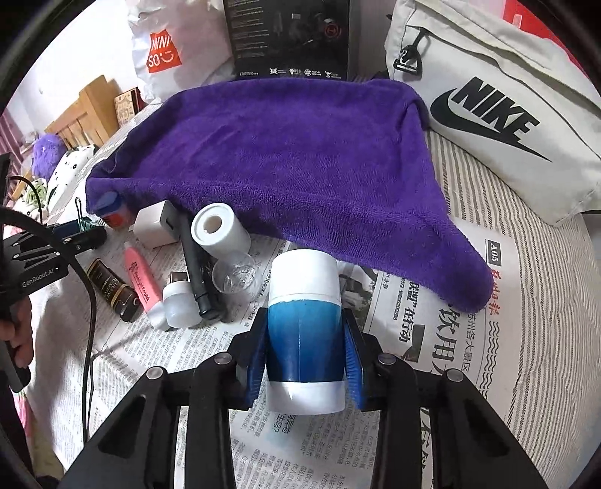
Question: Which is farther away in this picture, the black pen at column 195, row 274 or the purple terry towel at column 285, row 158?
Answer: the purple terry towel

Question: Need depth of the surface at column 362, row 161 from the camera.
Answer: 18.4 centimeters

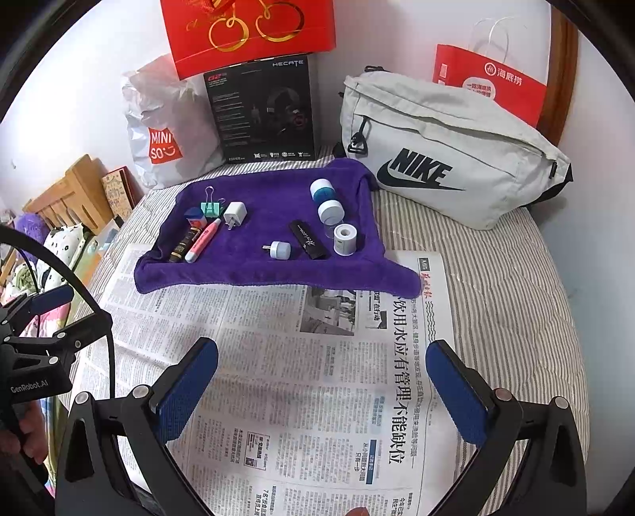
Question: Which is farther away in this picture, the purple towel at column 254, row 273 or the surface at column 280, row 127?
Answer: the surface at column 280, row 127

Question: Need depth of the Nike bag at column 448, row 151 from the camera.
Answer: 29.1 centimeters

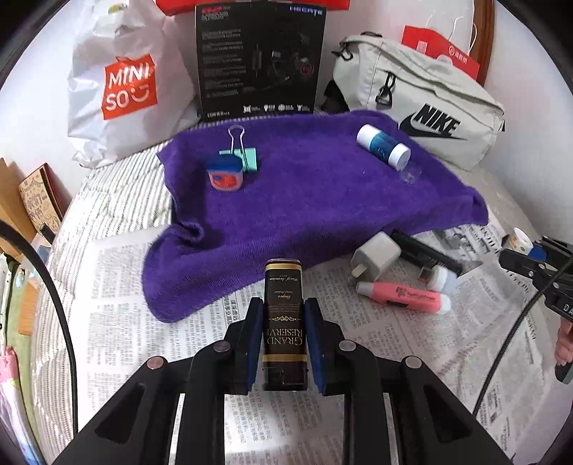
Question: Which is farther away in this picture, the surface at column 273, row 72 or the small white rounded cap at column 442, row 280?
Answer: the surface at column 273, row 72

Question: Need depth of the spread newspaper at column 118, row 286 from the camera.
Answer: 14.7 centimeters

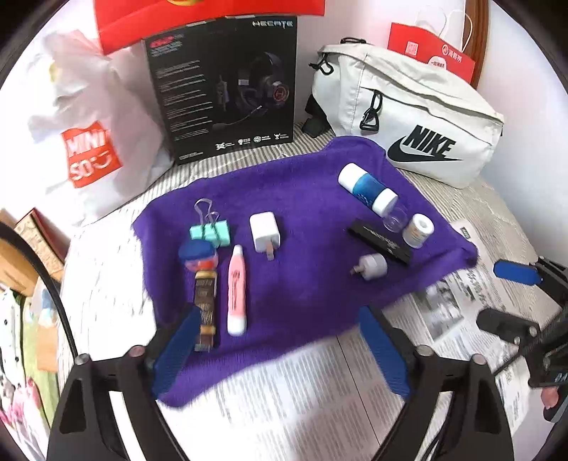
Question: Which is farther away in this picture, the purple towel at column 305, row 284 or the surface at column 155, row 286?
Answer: the purple towel at column 305, row 284

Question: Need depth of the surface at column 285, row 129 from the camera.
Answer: 33.8 centimeters

